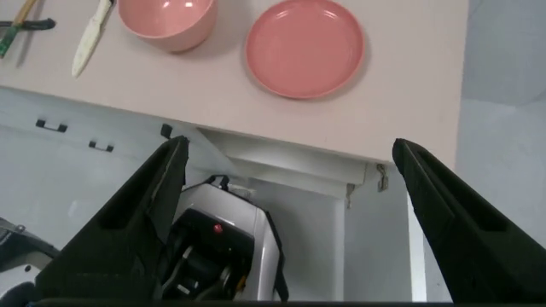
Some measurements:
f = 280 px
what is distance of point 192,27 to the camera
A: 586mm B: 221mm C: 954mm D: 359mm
D: 359mm

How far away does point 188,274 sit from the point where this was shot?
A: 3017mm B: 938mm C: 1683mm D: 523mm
B: 938mm

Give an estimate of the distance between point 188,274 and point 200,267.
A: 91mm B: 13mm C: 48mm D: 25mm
C: 48mm

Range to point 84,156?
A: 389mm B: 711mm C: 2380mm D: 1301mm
D: 1301mm

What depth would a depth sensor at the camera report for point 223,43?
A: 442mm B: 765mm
A: 442mm

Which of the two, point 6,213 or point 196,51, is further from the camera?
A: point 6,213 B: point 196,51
A: point 6,213

